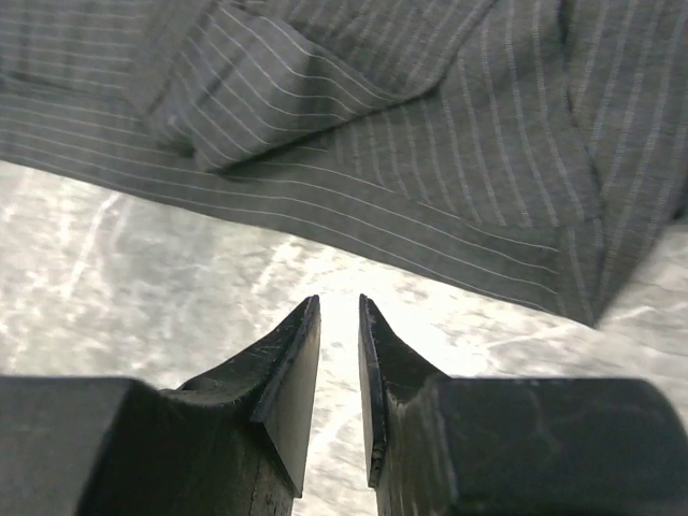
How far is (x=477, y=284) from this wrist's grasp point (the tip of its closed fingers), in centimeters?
11.5

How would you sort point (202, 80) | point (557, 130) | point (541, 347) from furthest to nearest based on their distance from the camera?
point (202, 80)
point (541, 347)
point (557, 130)

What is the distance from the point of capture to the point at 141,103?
351mm

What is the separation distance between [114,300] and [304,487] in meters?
0.234

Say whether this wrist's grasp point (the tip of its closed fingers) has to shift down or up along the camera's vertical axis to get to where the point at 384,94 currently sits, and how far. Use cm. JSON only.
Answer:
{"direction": "up", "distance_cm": 10.1}

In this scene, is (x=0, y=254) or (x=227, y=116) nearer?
(x=227, y=116)

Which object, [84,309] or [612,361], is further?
[84,309]

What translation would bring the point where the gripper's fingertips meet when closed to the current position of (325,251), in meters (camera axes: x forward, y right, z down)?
(0.136, -0.013, -0.022)

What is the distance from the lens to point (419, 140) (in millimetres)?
237

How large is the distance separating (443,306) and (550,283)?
0.205 feet

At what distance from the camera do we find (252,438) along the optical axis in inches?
2.72

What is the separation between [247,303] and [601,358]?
22.8cm

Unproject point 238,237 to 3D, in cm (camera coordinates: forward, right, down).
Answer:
(31.7, -8.6, -1.4)

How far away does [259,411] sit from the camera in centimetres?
7.3

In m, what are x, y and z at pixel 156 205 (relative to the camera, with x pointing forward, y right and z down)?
(0.353, -0.165, -0.042)

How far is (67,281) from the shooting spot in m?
0.408

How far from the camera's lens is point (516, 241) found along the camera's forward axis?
216mm

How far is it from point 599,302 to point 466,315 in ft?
0.227

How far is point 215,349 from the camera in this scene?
12.88 inches

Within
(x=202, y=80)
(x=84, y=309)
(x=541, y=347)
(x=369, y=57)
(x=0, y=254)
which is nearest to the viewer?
(x=541, y=347)

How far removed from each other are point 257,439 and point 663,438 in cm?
6.0

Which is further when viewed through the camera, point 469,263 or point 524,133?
point 469,263

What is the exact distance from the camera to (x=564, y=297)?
0.211 m

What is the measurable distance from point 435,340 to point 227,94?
197mm

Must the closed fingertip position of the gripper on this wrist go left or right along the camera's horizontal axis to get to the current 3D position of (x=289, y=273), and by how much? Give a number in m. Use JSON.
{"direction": "left", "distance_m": 0.039}

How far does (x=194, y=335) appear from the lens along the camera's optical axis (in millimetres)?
337

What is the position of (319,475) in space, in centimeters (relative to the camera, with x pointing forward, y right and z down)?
(28.8, -2.3, 15.1)
